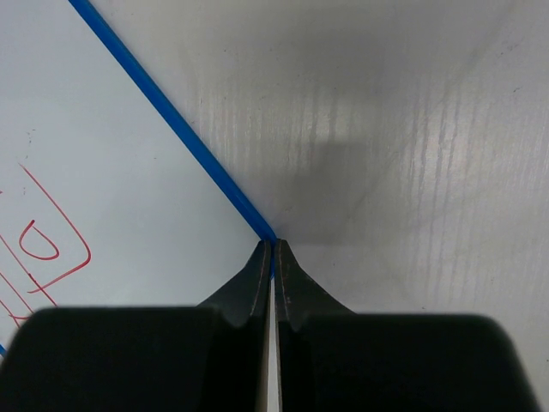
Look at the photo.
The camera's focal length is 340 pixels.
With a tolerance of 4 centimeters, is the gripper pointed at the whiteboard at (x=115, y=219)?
No
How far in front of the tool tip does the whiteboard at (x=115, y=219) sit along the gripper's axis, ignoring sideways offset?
25 millimeters
